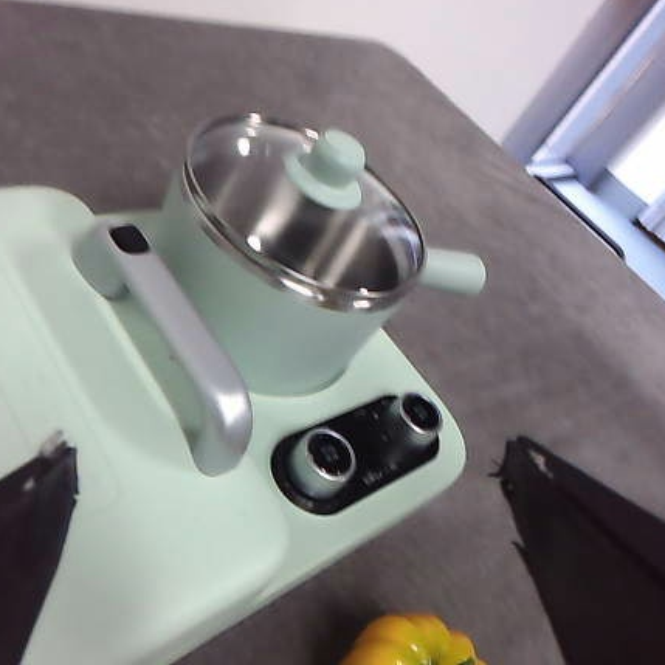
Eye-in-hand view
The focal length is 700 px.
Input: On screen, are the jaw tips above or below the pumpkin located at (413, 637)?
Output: Above.
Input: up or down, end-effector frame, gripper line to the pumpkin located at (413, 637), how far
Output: 22 centimeters down.
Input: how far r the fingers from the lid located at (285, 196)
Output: About 28 centimeters.
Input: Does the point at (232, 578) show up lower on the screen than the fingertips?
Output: Yes.
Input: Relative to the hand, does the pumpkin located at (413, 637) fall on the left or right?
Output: Right.
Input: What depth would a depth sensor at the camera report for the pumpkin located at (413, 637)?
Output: About 36 centimeters.
